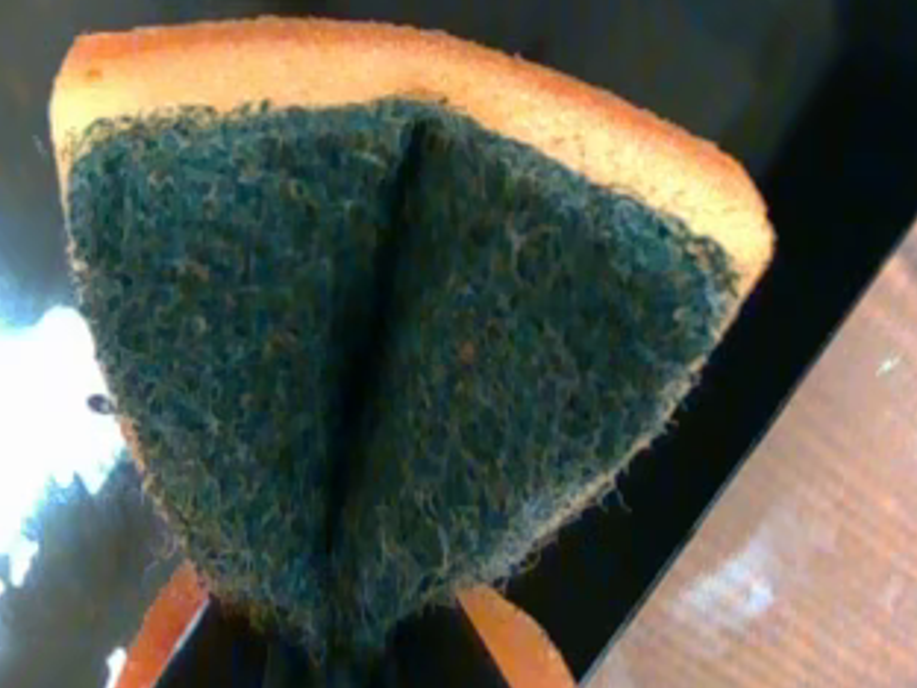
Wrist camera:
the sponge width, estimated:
1.9 inches
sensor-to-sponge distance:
2.9 inches
